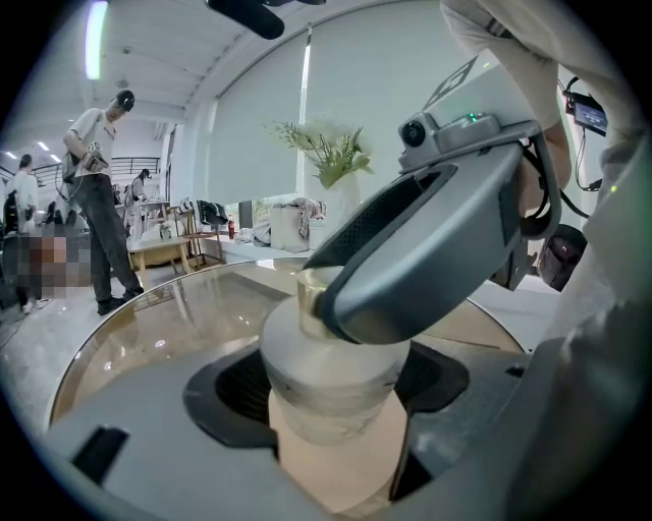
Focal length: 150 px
What's the extra depth of the point at column 242, row 222 beyond the point at column 187, row 295? Roughly is fine.

4 ft

What's the extra depth of the point at column 201, row 192 beyond the point at column 234, row 181? Roughly is fine.

1 ft

Between the point at column 281, row 180 and the point at column 256, row 192, what's closest to the camera?

the point at column 281, row 180

How far into the scene is the point at column 228, row 131, counting from the camera? Roughly is fine.

4 ft

